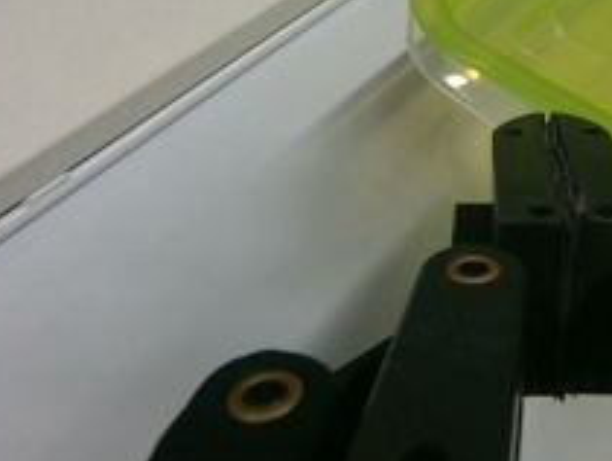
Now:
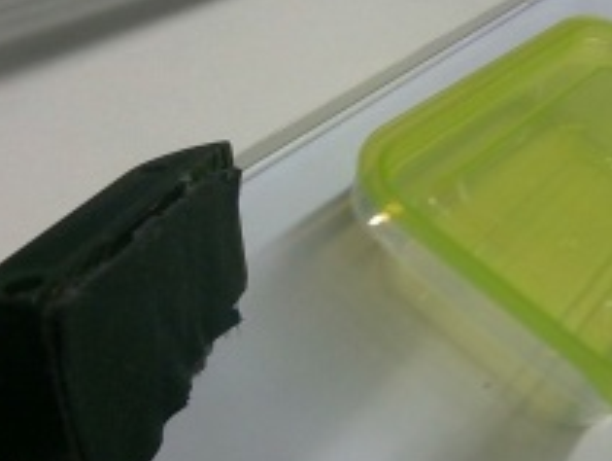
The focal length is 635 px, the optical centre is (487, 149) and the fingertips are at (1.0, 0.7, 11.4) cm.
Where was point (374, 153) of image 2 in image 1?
out of view
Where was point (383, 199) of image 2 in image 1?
[460, 46]
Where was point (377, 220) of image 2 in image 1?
[456, 76]
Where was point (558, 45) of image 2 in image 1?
out of view
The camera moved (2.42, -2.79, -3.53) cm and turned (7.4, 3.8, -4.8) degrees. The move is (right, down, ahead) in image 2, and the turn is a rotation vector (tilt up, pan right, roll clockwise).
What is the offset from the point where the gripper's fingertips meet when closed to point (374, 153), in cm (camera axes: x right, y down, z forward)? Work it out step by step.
Match in image 1: out of view, so can't triangulate
Estimated depth ≈ 17.8 cm
Right of the camera = (x - centre x) * depth / focal length = (374 - 487) * 17.8 / 635 = -3.2 cm
Down from the camera = (y - centre y) * depth / focal length = (153 - 149) * 17.8 / 635 = 0.1 cm
Offset = (right, down, depth) - fingertips = (-3.2, 0.1, 17.8) - (1.0, 0.7, 11.4) = (-4.2, -0.6, 6.4) cm
Between the fingers? no
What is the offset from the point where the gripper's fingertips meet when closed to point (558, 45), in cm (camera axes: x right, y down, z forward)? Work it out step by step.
Match in image 1: out of view, so can't triangulate
Estimated depth ≈ 24.7 cm
Right of the camera = (x - centre x) * depth / focal length = (558 - 487) * 24.7 / 635 = 2.8 cm
Down from the camera = (y - centre y) * depth / focal length = (45 - 149) * 24.7 / 635 = -4.0 cm
Offset = (right, down, depth) - fingertips = (2.8, -4.0, 24.7) - (1.0, 0.7, 11.4) = (1.8, -4.7, 13.3) cm
Between the fingers? no
